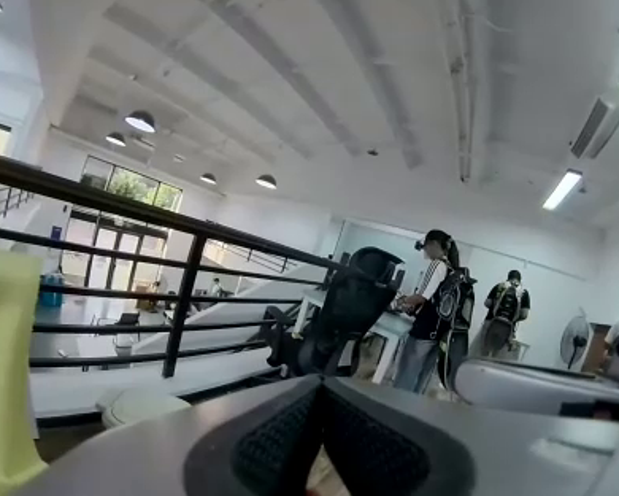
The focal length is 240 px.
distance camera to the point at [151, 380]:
108.1 centimeters
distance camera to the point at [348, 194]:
587.9 centimeters
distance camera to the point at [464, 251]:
425.9 centimeters
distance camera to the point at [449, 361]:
146.9 centimeters
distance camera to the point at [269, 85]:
411.7 centimeters
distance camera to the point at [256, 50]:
305.4 centimeters
